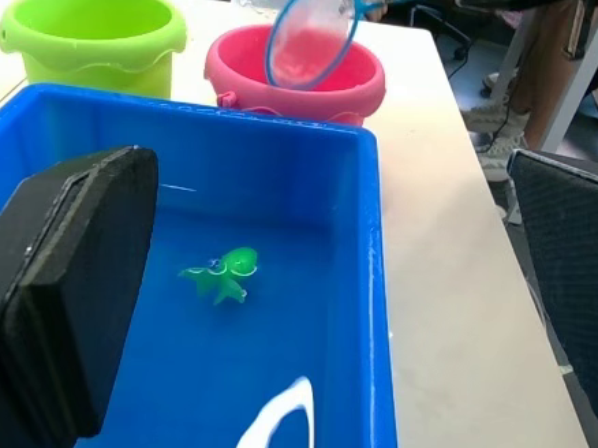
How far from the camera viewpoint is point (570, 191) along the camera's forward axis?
0.259 feet

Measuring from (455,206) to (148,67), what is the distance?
0.759 ft

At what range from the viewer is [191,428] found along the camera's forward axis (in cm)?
21.9

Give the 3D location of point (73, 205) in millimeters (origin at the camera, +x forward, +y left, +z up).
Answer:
(67, 28, 2)

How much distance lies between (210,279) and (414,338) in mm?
109

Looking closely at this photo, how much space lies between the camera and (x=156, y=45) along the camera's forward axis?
33.1 cm

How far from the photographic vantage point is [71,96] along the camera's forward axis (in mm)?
287

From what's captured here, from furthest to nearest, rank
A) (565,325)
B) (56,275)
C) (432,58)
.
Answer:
(432,58)
(565,325)
(56,275)

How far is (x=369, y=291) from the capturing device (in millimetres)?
196

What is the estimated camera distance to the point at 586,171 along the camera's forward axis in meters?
0.08

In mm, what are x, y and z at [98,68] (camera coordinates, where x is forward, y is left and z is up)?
(318, 120, 93)

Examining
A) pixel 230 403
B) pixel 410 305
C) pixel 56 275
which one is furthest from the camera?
pixel 410 305

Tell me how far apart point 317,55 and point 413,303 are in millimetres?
171

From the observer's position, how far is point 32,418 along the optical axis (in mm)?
64

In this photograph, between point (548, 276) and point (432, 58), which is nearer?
point (548, 276)

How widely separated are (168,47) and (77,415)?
1.008 feet

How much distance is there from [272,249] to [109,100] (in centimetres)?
11.9

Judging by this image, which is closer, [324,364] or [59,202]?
[59,202]

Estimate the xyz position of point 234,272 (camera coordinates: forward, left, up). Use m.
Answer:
(0.272, 0.032, -0.024)

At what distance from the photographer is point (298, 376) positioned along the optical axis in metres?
0.24

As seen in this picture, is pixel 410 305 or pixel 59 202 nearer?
pixel 59 202

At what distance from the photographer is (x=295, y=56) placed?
0.35 m

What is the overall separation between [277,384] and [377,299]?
7.0 centimetres
